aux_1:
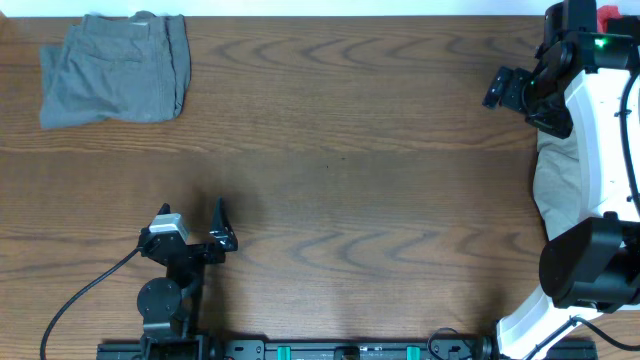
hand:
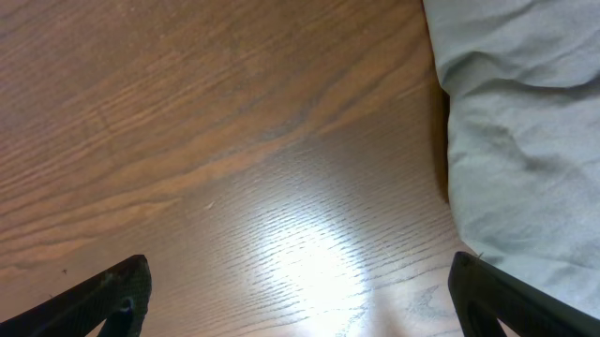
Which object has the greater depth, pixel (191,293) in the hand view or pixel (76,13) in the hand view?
pixel (191,293) in the hand view
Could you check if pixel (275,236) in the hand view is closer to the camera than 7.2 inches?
no
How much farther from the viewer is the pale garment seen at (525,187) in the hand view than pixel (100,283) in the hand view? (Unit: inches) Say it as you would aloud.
six inches
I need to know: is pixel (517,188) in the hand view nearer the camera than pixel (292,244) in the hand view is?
yes
